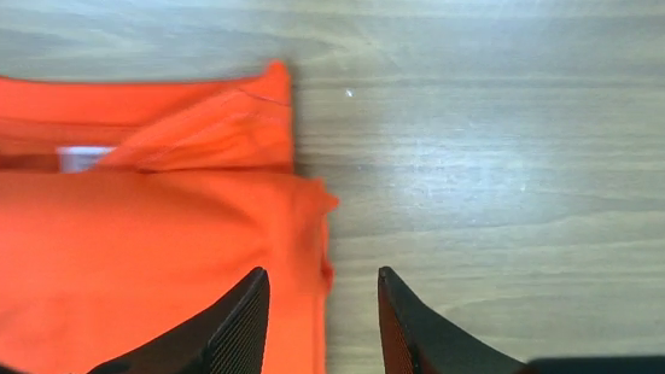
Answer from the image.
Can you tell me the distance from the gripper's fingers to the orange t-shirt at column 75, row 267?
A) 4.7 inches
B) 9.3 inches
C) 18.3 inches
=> A
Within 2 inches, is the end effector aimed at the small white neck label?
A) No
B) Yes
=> A
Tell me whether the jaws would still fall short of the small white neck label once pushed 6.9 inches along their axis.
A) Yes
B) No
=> B
